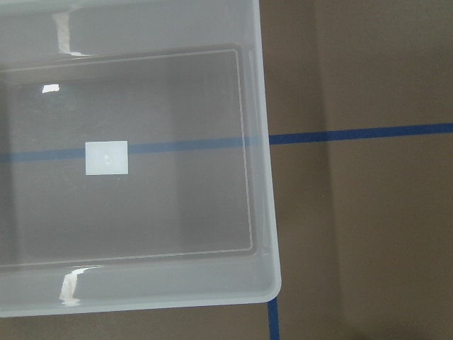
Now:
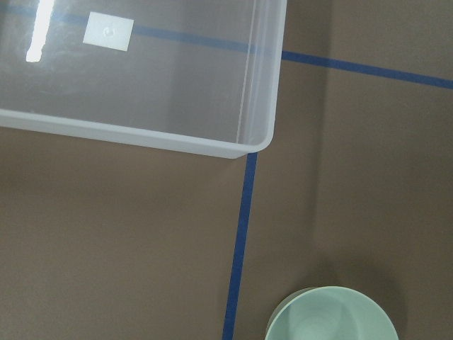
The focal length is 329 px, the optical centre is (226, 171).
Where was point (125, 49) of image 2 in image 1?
[126, 171]
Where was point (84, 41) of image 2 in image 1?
[87, 173]
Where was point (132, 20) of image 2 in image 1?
[125, 141]
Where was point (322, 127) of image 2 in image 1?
[332, 204]
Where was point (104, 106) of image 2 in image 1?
[120, 232]
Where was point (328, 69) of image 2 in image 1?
[327, 143]
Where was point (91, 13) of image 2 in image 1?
[86, 143]
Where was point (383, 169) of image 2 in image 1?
[403, 234]
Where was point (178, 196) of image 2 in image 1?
hidden
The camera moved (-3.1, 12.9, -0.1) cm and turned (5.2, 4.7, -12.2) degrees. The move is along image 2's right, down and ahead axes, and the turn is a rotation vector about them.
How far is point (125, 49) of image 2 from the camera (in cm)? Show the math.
In image 1: (126, 171)
Lens distortion: small
With the camera's turn undone = (126, 171) rotated by (-5.2, -4.7, 12.2) degrees = (95, 176)
Shift in y = 176 - 49 = 127 px
Pixels from centre = 176 - 171 = 5 px
Depth = (focal length · move down - pixels from centre · move ahead) / shift = (329 · 12.9 - 5 · (-0.1)) / 127 = (4244.1 - (-0.5)) / 127 = 4244.6 / 127 = 33.4 cm
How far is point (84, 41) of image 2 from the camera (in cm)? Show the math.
In image 1: (87, 173)
Lens distortion: small
With the camera's turn undone = (87, 173) rotated by (-5.2, -4.7, 12.2) degrees = (54, 170)
Shift in y = 170 - 41 = 129 px
Pixels from centre = 170 - 171 = -1 px
Depth = (focal length · move down - pixels from centre · move ahead) / shift = (329 · 12.9 - (-1) · (-0.1)) / 129 = (4244.1 - 0.1) / 129 = 4244 / 129 = 32.9 cm
